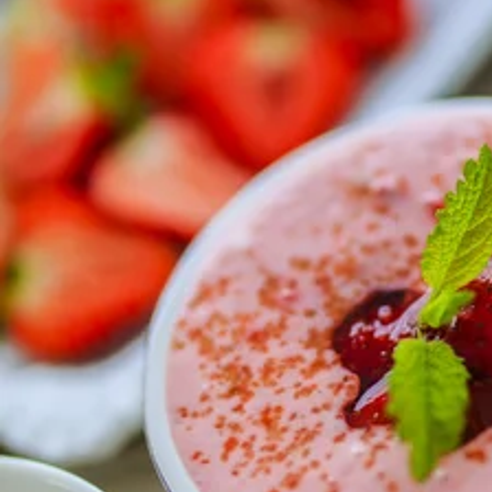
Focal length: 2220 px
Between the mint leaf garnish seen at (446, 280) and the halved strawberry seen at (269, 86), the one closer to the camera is the mint leaf garnish.
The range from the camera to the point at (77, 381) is 41.1cm.
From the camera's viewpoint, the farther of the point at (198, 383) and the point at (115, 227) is the point at (115, 227).
